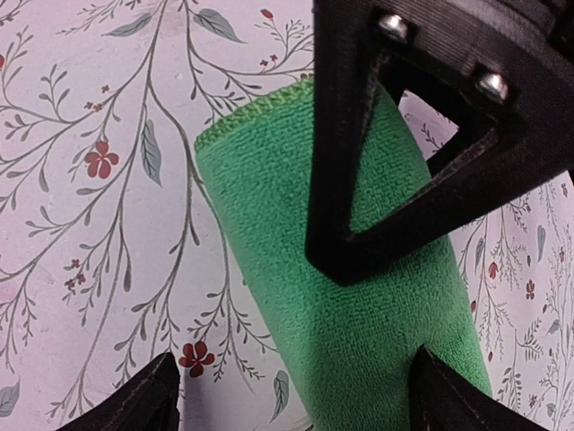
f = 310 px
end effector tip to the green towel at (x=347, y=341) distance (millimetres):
22
